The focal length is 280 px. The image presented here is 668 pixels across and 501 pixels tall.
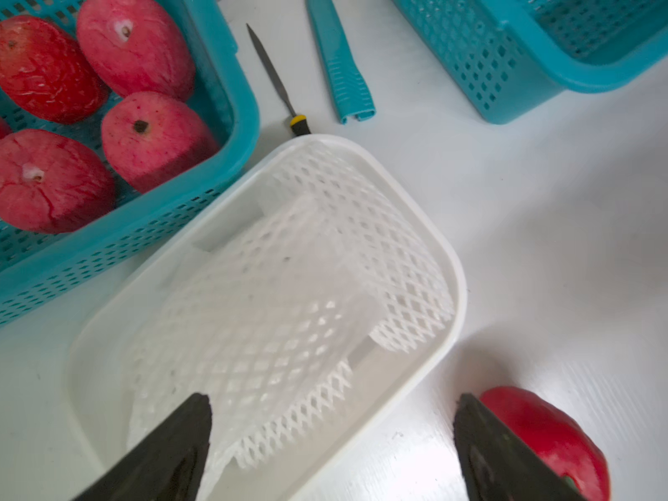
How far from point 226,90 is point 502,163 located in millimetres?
226

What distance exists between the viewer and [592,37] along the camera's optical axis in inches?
10.05

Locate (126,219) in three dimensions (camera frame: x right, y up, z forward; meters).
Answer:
(-0.106, 0.015, 0.142)

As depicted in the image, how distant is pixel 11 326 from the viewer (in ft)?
0.79

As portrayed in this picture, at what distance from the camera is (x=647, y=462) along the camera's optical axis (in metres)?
0.21

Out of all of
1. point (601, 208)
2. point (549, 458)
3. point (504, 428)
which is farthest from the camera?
point (601, 208)

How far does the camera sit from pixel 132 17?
0.656 ft

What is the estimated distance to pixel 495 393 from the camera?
0.693ft

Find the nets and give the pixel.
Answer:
(280, 282)

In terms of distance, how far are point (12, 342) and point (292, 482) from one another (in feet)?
0.87

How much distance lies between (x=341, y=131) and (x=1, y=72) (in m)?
0.26

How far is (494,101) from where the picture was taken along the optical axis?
0.22 m

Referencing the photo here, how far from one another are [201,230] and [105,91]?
0.628 ft

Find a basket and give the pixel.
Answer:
[63,268]

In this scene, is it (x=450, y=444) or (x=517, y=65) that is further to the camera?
(x=450, y=444)

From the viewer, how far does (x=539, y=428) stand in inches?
6.82

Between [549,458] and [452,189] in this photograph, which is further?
[452,189]

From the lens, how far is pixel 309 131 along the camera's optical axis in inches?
9.85

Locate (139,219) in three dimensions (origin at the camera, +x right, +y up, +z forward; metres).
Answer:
(-0.099, 0.015, 0.142)
